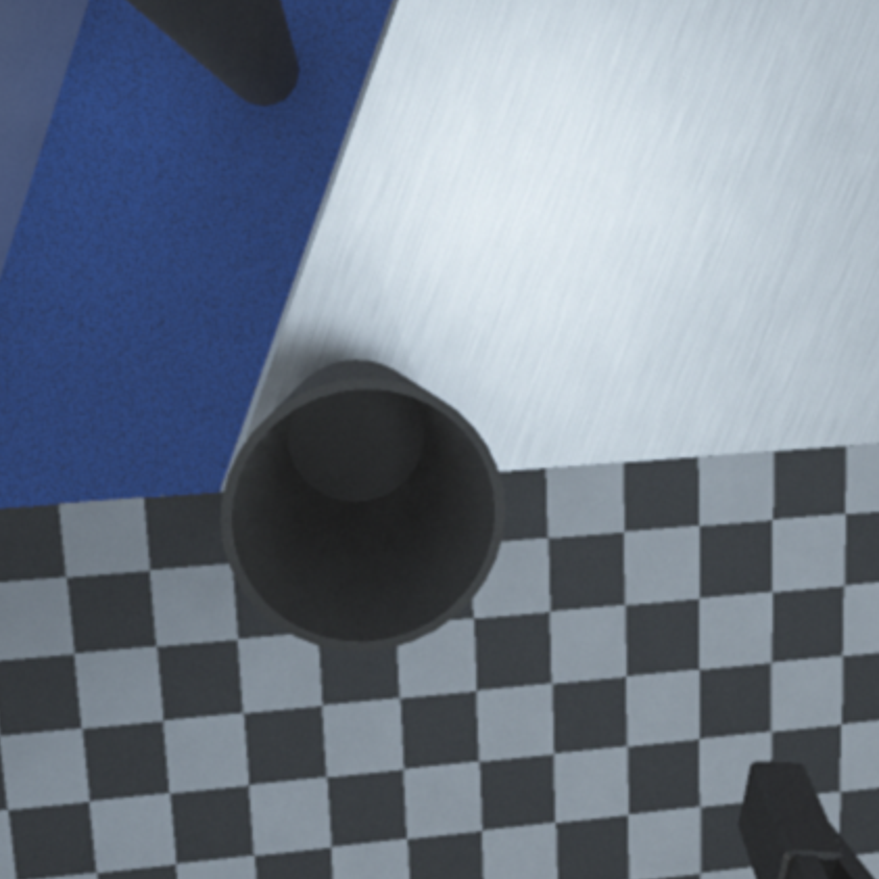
Relative to the gripper, point (767, 134) is on the right.
Relative to the gripper, point (537, 84) is on the right.
Relative to the gripper, point (727, 151) is on the right.
In the gripper frame, the vertical correction needed to align with point (537, 84) is 0.06 m up.
Distance from the fingertips to the cup at (362, 510): 0.22 m.
Moving straight along its axis, the tool tip reaches the level of point (537, 84) after 0.25 m.
